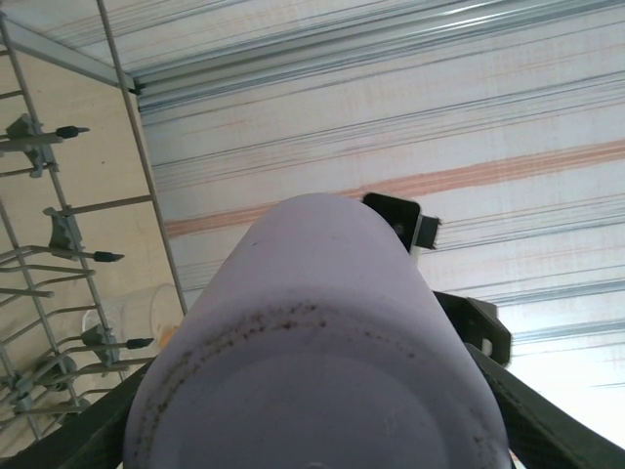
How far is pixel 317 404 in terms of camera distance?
0.06m

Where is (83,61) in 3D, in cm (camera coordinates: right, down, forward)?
(-30.8, -23.4, 51.5)

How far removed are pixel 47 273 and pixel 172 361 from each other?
0.40 meters

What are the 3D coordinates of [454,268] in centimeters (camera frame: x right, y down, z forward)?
(25.6, 6.3, 66.7)

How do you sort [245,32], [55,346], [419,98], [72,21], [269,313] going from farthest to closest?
1. [419,98]
2. [245,32]
3. [72,21]
4. [55,346]
5. [269,313]

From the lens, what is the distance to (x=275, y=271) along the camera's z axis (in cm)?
7.0

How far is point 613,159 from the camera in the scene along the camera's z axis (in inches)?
24.09

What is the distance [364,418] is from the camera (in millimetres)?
63

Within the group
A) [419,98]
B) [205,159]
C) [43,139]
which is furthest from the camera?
[205,159]

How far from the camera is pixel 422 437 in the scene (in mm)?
64

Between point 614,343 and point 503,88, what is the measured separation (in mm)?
481

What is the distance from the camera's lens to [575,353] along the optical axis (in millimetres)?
666

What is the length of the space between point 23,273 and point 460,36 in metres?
0.66

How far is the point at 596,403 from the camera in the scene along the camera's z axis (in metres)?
0.68

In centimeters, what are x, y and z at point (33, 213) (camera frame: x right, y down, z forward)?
(-27.7, -1.9, 38.0)

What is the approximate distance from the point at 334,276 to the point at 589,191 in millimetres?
726

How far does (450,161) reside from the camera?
639mm

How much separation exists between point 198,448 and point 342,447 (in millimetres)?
25

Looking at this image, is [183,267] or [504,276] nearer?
[504,276]

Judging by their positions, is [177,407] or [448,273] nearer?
[177,407]

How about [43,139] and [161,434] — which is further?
[43,139]

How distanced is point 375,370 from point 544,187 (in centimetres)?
69.3

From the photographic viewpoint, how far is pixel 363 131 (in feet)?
2.12
